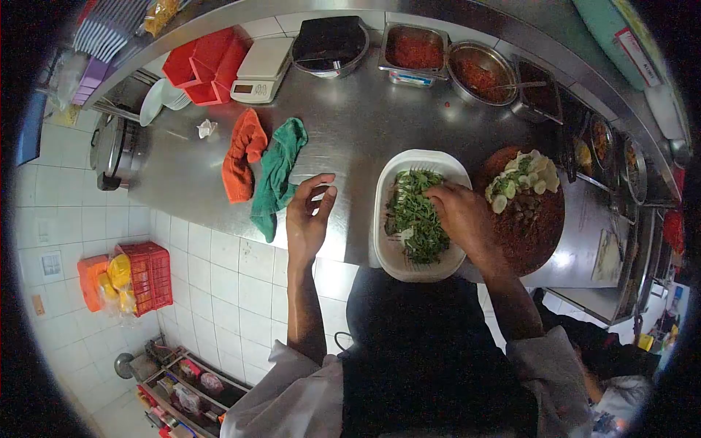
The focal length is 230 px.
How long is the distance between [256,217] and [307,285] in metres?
0.282

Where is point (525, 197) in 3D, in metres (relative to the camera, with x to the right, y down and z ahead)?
(0.425, -0.040, 0.446)

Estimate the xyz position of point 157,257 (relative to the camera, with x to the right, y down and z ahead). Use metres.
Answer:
(-1.711, 0.385, 1.340)

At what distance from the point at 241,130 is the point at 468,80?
0.619 metres

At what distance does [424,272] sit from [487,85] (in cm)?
50.7

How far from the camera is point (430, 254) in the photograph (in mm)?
483

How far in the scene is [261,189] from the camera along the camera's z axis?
1.739 feet

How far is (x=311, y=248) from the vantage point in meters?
0.334

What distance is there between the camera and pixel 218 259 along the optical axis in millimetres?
1484

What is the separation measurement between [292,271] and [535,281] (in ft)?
2.223

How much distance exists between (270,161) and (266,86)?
0.224m

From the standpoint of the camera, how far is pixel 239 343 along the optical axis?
4.795ft

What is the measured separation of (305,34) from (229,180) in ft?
1.441

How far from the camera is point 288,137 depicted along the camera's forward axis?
1.717 ft

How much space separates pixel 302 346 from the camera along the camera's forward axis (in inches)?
13.20

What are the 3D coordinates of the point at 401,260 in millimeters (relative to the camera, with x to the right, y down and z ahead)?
(101, 107, 486)

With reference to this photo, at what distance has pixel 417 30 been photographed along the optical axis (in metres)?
0.442

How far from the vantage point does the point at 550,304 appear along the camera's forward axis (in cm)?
107.4
